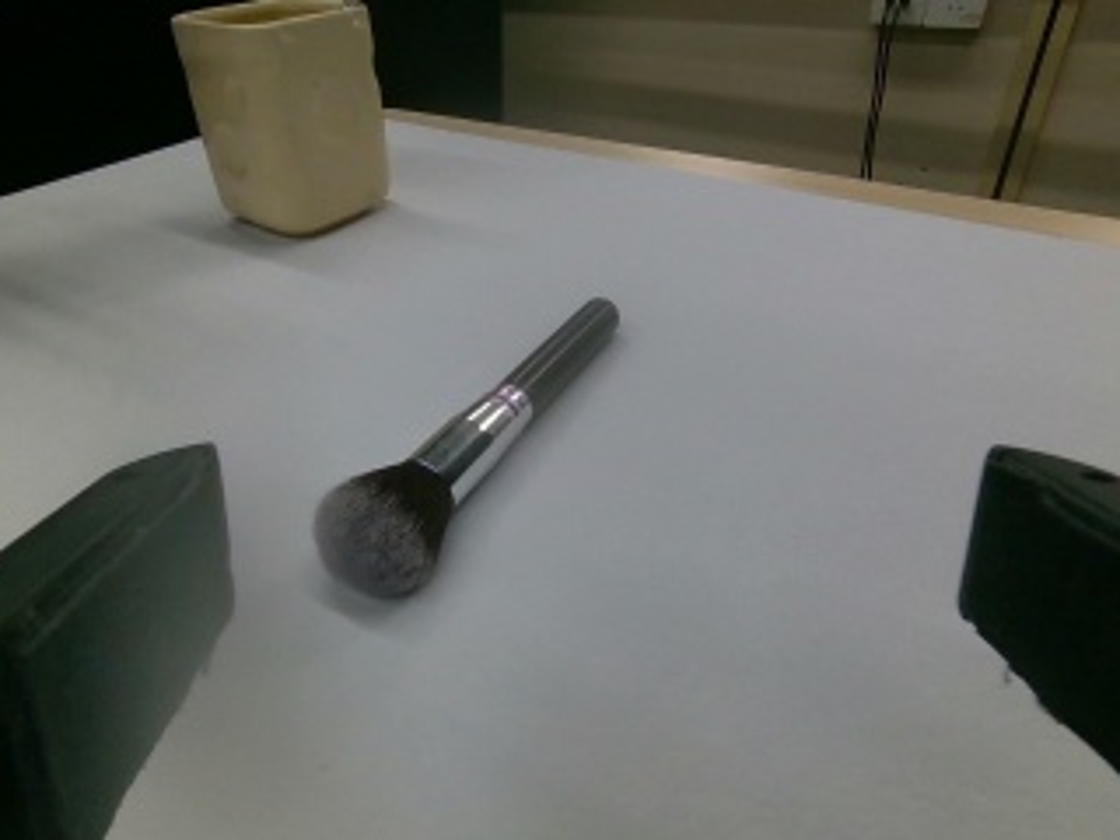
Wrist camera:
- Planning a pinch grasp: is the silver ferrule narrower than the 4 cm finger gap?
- yes
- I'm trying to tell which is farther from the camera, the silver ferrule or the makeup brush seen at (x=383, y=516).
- the silver ferrule
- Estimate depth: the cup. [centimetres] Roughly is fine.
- roughly 37 cm
